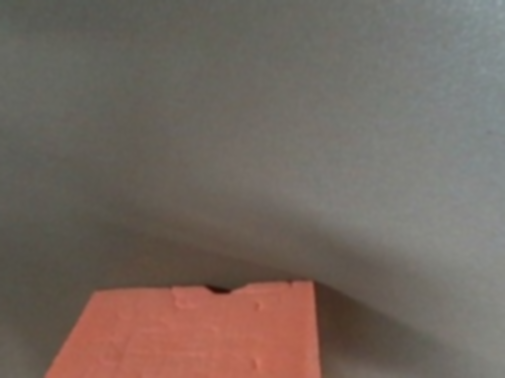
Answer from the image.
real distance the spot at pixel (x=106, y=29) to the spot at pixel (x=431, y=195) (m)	0.085
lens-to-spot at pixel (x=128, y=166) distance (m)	0.162
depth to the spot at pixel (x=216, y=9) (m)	0.146
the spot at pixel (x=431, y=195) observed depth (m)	0.156
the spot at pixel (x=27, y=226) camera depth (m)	0.170
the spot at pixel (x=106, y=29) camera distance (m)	0.150
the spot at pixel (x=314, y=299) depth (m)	0.162
